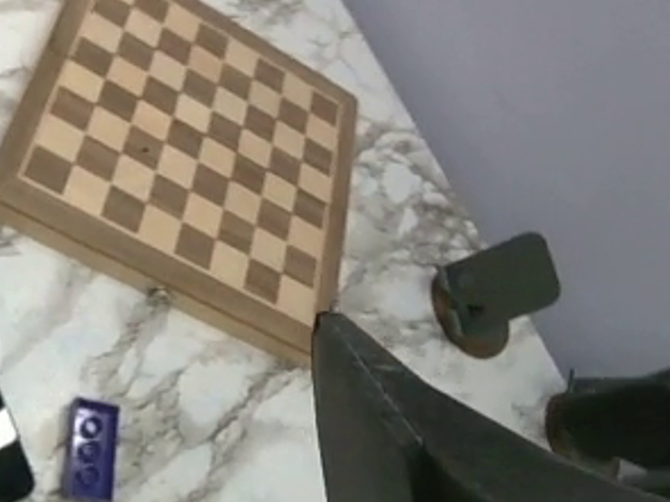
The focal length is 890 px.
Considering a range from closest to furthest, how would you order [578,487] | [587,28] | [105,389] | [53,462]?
1. [578,487]
2. [53,462]
3. [105,389]
4. [587,28]

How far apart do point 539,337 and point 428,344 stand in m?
0.163

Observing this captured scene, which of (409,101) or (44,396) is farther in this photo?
(409,101)

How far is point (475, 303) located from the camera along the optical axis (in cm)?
81.7

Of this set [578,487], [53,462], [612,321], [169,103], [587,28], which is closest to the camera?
[578,487]

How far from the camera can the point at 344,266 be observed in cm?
78.7

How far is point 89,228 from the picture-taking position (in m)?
0.605

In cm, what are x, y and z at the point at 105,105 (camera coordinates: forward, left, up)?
(65.9, 17.4, 11.1)

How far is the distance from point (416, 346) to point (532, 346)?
156 millimetres

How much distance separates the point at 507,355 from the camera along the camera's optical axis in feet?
2.871

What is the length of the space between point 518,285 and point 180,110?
1.060ft

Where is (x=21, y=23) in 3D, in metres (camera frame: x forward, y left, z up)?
(0.674, 0.248, 0.181)

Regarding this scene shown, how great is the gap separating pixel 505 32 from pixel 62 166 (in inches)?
18.95

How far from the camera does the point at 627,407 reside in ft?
1.516

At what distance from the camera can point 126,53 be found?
0.694m

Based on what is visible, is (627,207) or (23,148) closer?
(23,148)

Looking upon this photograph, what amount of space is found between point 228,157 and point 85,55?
0.140m

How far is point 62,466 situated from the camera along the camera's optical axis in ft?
1.790

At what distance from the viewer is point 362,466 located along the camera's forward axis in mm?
113

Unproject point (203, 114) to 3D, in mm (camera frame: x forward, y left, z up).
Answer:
(719, 108, 112)

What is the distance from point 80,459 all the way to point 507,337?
1.525 feet

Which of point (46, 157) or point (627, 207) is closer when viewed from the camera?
point (46, 157)

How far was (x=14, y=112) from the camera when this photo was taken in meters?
0.633
